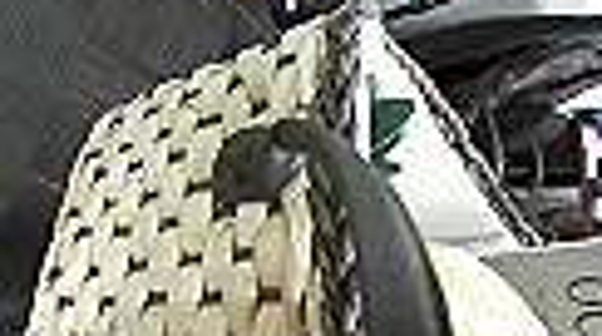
<question>Which is further into the scene, the spot at pixel (17,195) or the spot at pixel (160,61)? Use a full sentence.</question>
<answer>Between the spot at pixel (160,61) and the spot at pixel (17,195), the one that lies farther from the camera is the spot at pixel (160,61).</answer>
<question>Which is further into the scene, the spot at pixel (61,155) or the spot at pixel (145,71)? Use a full sentence.</question>
<answer>Between the spot at pixel (145,71) and the spot at pixel (61,155), the one that lies farther from the camera is the spot at pixel (145,71).</answer>
<question>In this picture, how far from the camera is the spot at pixel (32,76)? Use a full sentence.</question>
<answer>Measured from the camera, the spot at pixel (32,76) is 84.6 cm away.</answer>
<question>What's the camera depth reading for the spot at pixel (12,210)? Use a full sentence.</question>
<answer>The distance between the lens and the spot at pixel (12,210) is 79.1 cm.</answer>
<question>Give me the range from the camera to the spot at pixel (2,249). Use a full sentence.</question>
<answer>In camera coordinates, the spot at pixel (2,249) has a depth of 77.1 cm.</answer>
